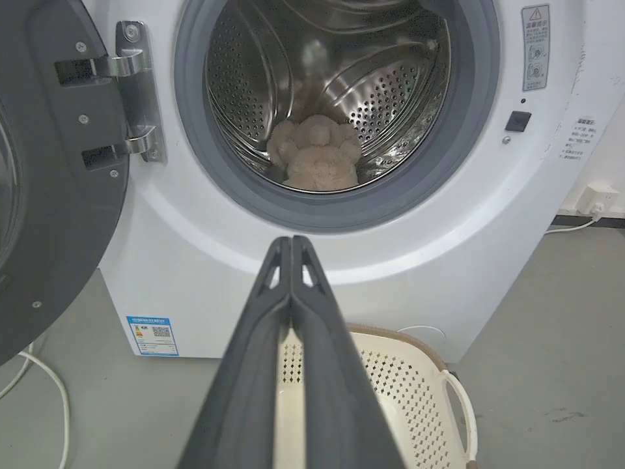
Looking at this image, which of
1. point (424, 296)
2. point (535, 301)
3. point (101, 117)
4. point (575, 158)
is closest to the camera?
point (101, 117)

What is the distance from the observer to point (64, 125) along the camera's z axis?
25.2 centimetres

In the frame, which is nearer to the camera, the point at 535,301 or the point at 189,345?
the point at 189,345

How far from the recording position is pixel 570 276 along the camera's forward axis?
913 millimetres

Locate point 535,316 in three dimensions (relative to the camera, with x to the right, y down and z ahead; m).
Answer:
(0.541, 0.200, 0.784)

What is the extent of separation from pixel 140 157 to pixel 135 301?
0.781 ft

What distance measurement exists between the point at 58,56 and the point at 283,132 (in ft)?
1.62

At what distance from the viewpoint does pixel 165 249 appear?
1.377ft

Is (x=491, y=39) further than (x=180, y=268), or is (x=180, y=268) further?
(x=180, y=268)

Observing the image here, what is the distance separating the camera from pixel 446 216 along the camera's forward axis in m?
0.43

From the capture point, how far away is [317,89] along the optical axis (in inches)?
27.11

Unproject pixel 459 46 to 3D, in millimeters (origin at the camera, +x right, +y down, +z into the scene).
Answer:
(153, -197, 328)

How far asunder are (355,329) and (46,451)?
514 mm

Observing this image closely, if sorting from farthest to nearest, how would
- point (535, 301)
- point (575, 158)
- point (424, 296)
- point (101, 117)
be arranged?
point (535, 301), point (424, 296), point (575, 158), point (101, 117)

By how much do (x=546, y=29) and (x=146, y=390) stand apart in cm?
75.4

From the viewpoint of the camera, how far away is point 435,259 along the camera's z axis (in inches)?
17.76

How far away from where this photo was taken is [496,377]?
2.114ft

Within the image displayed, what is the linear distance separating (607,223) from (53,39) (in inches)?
61.56

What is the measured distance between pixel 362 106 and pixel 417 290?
0.44 metres

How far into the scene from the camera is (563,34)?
0.30 metres

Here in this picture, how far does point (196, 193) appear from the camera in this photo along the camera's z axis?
39.4 cm

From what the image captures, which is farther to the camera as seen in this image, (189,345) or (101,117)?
(189,345)

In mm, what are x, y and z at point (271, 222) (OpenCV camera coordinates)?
(-57, -16, 427)
